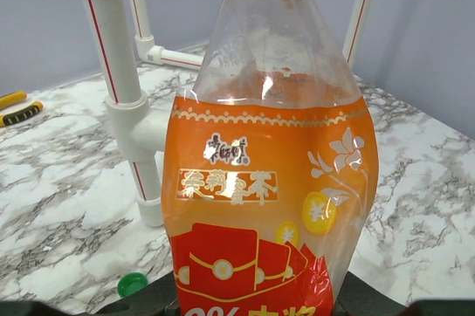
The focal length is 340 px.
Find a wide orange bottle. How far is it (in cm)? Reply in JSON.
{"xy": [271, 175], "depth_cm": 7.5}
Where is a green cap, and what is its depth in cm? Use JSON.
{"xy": [133, 282], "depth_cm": 35.5}
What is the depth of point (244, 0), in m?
0.091
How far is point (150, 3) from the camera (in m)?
0.630
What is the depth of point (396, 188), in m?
0.516
